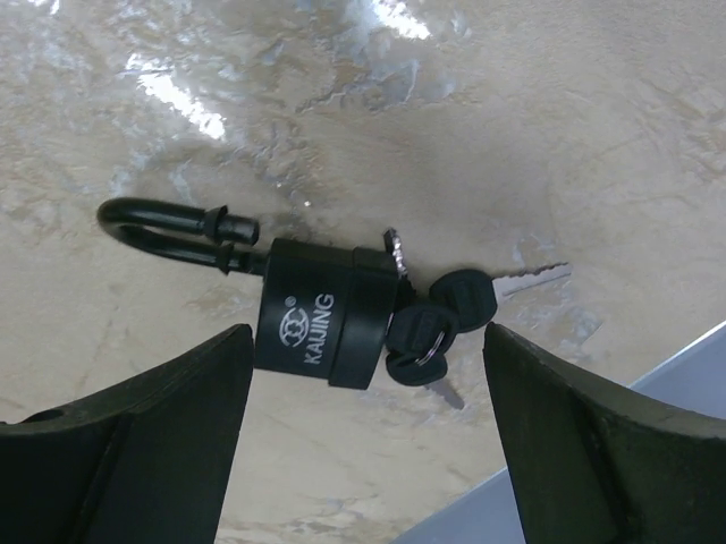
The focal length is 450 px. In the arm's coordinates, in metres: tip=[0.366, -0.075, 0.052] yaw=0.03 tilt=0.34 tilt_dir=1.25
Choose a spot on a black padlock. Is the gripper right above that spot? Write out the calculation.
Black padlock: at (329, 297)
Going straight down, the gripper lands at: (363, 309)
Gap right in the picture ~ -0.012 m
Gap up in the picture ~ 0.004 m
Picture right, in the arm's axes = (cos(yaw), sin(yaw)) = (cos(0.03), sin(0.03)) = (1.000, 0.030)
Picture up, in the arm's axes = (-sin(yaw), cos(yaw)) = (-0.030, 1.000)
Move = gap right * picture right + gap up * picture up = -0.012 * (1.000, 0.030) + 0.004 * (-0.030, 1.000) = (-0.012, 0.004) m
New position = tip + move = (0.366, -0.075) + (-0.012, 0.004) = (0.354, -0.071) m
Distance to move = sqrt((-0.012)**2 + 0.004**2) = 0.013 m
Lined up (within 0.02 m)? 0.013 < 0.02, so yes
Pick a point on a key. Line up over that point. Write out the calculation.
Key: at (470, 291)
Going straight down, the gripper lands at: (363, 309)
Gap right in the picture ~ 0.046 m
Gap up in the picture ~ -0.006 m, after correcting for the viewing angle (in raw pixels, the point is above the landing spot)
Picture right, in the arm's axes = (cos(yaw), sin(yaw)) = (cos(0.03), sin(0.03)) = (1.000, 0.030)
Picture up, in the arm's axes = (-sin(yaw), cos(yaw)) = (-0.030, 1.000)
Move = gap right * picture right + gap up * picture up = 0.046 * (1.000, 0.030) + (-0.006) * (-0.030, 1.000) = (0.046, -0.005) m
New position = tip + move = (0.366, -0.075) + (0.046, -0.005) = (0.412, -0.080) m
Distance to move = sqrt(0.046**2 + (-0.005)**2) = 0.046 m
Lined up to begin with (within 0.02 m)? 0.046 >= 0.02, so no
